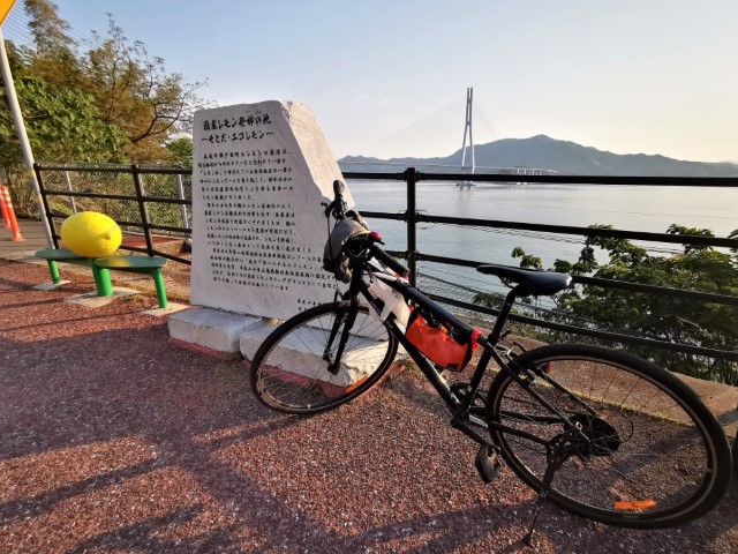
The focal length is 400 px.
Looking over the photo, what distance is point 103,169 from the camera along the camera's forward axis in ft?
23.4

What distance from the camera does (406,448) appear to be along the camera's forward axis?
7.23 ft

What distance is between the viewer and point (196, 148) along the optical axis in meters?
3.49

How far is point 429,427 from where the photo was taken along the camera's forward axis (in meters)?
2.36

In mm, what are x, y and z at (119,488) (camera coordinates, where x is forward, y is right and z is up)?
(2005, -1200, -1023)

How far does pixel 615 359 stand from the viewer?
61.2 inches

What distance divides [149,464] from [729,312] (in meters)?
5.15

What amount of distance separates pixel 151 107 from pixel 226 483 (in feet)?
65.8

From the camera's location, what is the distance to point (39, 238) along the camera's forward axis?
8.61 m

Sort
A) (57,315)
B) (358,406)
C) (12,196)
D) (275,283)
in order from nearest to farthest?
(358,406)
(275,283)
(57,315)
(12,196)

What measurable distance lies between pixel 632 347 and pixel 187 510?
5.27 m

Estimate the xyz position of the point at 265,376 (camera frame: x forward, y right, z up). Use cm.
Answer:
(283, -71, -69)

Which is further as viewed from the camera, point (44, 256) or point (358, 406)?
point (44, 256)

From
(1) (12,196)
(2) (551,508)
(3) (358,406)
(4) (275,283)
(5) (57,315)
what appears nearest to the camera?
(2) (551,508)

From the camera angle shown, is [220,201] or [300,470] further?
[220,201]

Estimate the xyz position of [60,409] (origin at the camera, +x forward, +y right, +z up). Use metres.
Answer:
(2.71, -1.99, -0.85)

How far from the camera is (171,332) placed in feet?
11.5

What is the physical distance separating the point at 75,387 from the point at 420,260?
2721 mm

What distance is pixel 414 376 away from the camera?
9.55 ft

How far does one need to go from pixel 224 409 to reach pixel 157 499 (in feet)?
2.40

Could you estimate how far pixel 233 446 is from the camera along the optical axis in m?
2.29

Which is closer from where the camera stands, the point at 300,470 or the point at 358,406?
the point at 300,470

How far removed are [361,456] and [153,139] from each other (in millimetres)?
20747
